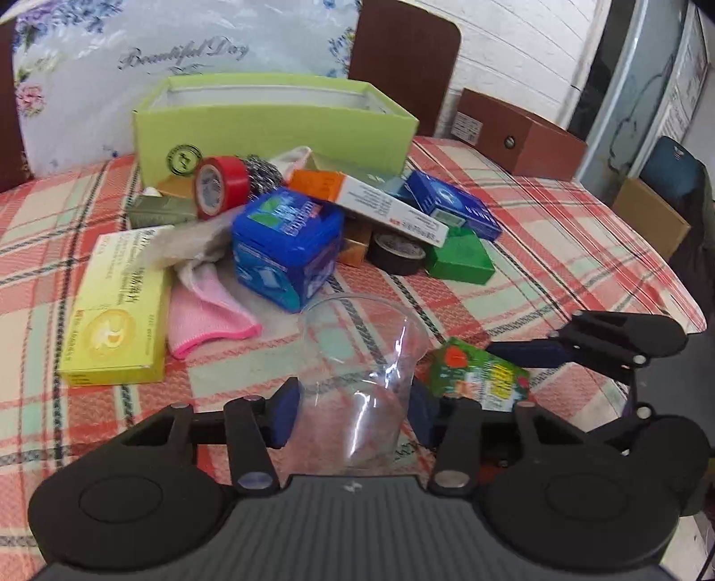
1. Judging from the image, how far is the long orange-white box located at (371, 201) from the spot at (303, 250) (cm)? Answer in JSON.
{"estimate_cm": 6.0}
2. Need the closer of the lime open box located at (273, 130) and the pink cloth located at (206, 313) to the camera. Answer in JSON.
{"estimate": "pink cloth"}
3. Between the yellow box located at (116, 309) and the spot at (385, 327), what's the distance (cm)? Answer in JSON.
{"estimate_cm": 15.9}
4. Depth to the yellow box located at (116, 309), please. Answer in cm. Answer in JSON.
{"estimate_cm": 16.4}
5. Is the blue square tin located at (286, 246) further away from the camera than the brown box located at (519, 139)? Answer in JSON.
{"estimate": false}
